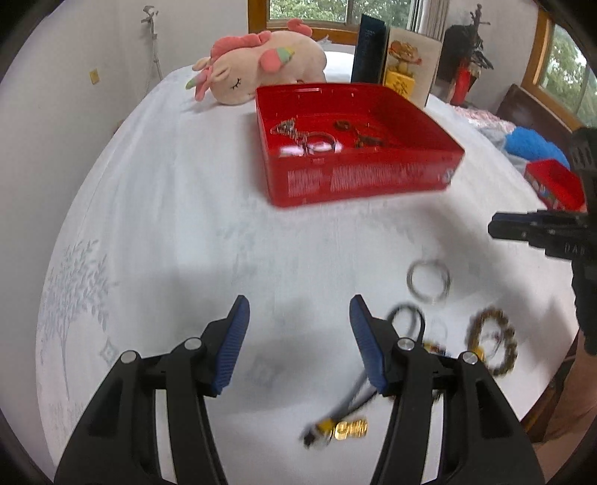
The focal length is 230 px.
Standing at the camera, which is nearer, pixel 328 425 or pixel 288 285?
pixel 328 425

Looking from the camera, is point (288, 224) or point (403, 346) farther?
point (288, 224)

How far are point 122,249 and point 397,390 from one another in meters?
0.291

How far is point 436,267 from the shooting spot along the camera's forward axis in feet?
0.668

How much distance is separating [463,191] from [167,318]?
0.404 m

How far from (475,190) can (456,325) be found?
235 millimetres

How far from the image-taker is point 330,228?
0.750 ft

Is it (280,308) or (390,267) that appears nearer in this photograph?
(280,308)

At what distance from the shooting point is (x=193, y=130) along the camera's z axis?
350 millimetres

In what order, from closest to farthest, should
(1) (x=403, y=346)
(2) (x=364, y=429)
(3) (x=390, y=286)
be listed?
(1) (x=403, y=346) < (2) (x=364, y=429) < (3) (x=390, y=286)

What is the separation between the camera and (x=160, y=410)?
12.8 cm

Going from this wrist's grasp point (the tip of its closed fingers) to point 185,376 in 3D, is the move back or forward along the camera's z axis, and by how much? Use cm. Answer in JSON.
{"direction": "back", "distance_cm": 7.2}

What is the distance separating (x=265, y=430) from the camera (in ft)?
0.420

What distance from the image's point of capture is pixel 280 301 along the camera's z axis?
187 mm

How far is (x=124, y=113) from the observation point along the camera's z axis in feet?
3.478

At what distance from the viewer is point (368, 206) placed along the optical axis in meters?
0.247

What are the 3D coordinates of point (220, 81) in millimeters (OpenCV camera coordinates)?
(-148, -309, 332)

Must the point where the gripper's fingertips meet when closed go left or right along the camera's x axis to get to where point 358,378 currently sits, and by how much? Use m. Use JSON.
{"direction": "right", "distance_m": 0.046}

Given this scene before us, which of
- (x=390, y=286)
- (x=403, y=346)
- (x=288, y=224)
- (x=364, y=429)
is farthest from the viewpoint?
(x=288, y=224)

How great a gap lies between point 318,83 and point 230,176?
228 mm

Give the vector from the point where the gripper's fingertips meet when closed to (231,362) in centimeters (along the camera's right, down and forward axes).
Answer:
(-2.7, 1.2, -4.9)

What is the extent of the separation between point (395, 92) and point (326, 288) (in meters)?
0.367

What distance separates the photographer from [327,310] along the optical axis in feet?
0.600

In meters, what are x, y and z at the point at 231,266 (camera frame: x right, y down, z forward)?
(-0.062, 0.019, 0.204)

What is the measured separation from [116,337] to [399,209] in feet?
1.099

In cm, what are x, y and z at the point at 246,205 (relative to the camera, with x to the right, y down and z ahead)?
(-5.8, -4.4, 24.5)

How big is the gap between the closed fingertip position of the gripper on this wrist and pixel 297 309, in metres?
0.056
